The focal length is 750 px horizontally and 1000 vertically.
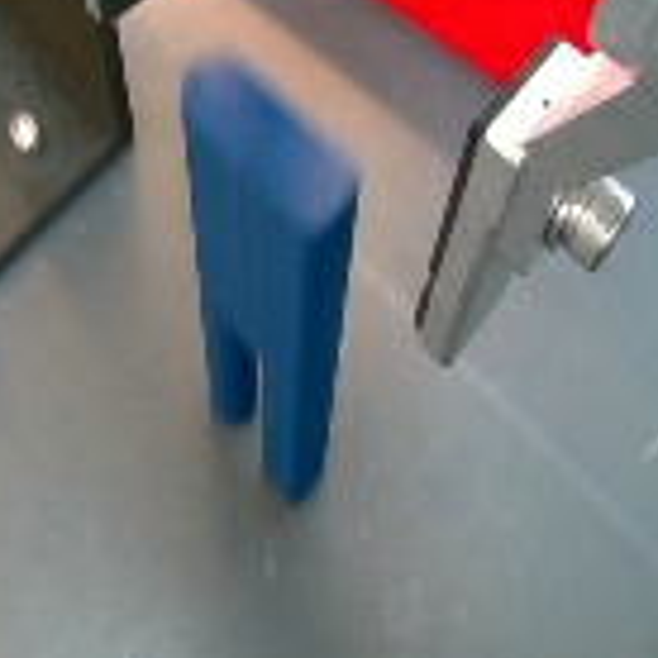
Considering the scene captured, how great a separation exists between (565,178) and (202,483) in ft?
0.463

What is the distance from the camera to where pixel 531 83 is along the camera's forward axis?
0.355ft

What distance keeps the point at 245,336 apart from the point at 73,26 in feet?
0.393

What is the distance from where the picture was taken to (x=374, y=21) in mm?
299

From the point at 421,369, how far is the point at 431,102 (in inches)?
3.40

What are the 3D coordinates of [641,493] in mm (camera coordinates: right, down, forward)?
(88, 35, 229)

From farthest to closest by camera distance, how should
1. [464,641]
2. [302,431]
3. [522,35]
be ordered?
[522,35], [464,641], [302,431]

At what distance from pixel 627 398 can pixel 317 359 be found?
0.389 ft

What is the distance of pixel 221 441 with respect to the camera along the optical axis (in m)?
0.225

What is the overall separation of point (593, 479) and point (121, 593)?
13.7 centimetres

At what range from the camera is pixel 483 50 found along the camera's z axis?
283mm

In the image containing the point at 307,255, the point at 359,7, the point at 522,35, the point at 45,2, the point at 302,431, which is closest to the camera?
the point at 307,255

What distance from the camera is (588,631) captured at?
21.2cm

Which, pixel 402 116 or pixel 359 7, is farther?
pixel 359 7

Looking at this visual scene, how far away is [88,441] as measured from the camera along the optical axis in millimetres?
221

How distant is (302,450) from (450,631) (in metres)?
0.055

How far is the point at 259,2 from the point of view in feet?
0.984

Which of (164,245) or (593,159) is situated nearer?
(593,159)

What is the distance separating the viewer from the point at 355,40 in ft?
0.967

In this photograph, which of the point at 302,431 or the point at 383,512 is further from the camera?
the point at 383,512

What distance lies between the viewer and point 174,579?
0.679 feet

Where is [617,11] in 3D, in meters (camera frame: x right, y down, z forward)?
(0.035, -0.029, 0.094)

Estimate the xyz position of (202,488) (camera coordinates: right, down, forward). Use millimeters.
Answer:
(-37, 35, 218)
